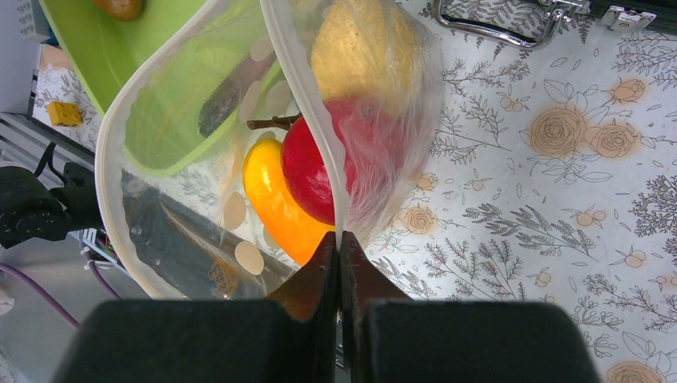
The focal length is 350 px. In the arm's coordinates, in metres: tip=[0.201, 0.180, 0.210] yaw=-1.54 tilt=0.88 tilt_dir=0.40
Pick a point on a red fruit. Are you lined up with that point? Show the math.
Red fruit: at (304, 167)
Going straight down, the gripper lands at: (425, 200)
Error right in the picture ~ -0.041 m
Error up in the picture ~ 0.030 m
Picture right, in the arm's axes = (cos(yaw), sin(yaw)) = (cos(-1.54), sin(-1.54)) = (0.031, -1.000)
Picture up, in the arm's axes = (-sin(yaw), cos(yaw)) = (1.000, 0.031)
Move = error right * picture right + error up * picture up = -0.041 * (0.031, -1.000) + 0.030 * (1.000, 0.031) = (0.029, 0.042) m
Goal = tip + move = (0.201, 0.180) + (0.029, 0.042) = (0.230, 0.222) m
Distance to move = sqrt(0.029**2 + 0.042**2) = 0.051 m
Lined up (within 0.02 m)? 0.051 >= 0.02, so no
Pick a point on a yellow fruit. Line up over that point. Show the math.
Yellow fruit: at (297, 230)
Going straight down, the gripper lands at: (425, 200)
Error right in the picture ~ -0.067 m
Error up in the picture ~ -0.015 m
Picture right, in the arm's axes = (cos(yaw), sin(yaw)) = (cos(-1.54), sin(-1.54)) = (0.031, -1.000)
Picture up, in the arm's axes = (-sin(yaw), cos(yaw)) = (1.000, 0.031)
Move = error right * picture right + error up * picture up = -0.067 * (0.031, -1.000) + (-0.015) * (1.000, 0.031) = (-0.017, 0.067) m
Goal = tip + move = (0.201, 0.180) + (-0.017, 0.067) = (0.184, 0.247) m
Distance to move = sqrt((-0.017)**2 + 0.067**2) = 0.069 m
Lined up before moving (within 0.02 m)? 0.069 >= 0.02, so no
